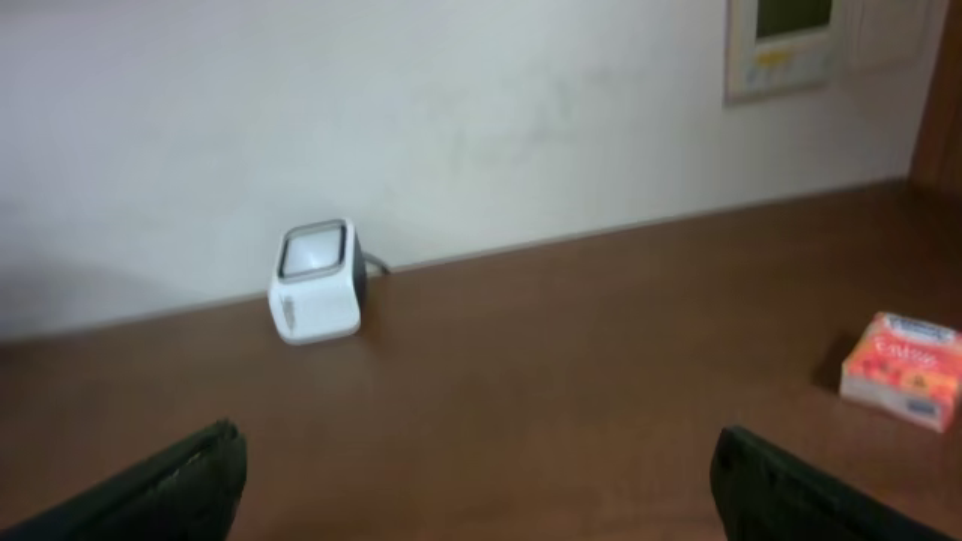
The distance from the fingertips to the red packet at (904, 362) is 34.2 centimeters.
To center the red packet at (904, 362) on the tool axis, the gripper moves 26.8 centimeters right and 10.9 centimeters down.
